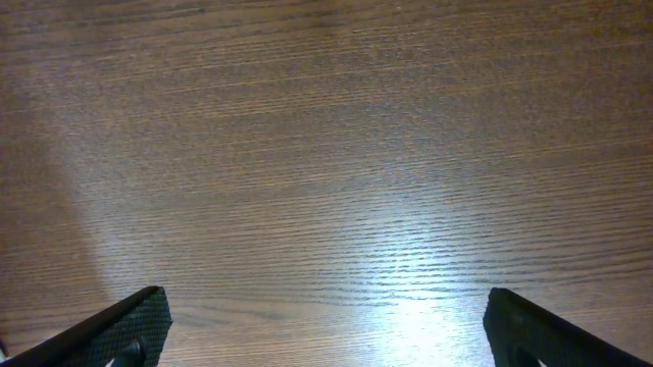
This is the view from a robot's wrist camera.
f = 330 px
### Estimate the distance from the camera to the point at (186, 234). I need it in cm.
19.6 cm

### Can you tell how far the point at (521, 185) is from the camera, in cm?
19.1 cm

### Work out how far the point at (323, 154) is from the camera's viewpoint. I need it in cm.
18.1 cm

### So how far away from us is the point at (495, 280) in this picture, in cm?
21.4 cm

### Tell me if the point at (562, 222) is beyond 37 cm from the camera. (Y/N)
N

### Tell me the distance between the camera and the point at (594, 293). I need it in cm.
22.0 cm

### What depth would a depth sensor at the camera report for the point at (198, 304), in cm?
21.4 cm

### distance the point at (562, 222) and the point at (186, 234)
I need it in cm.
22.8 cm

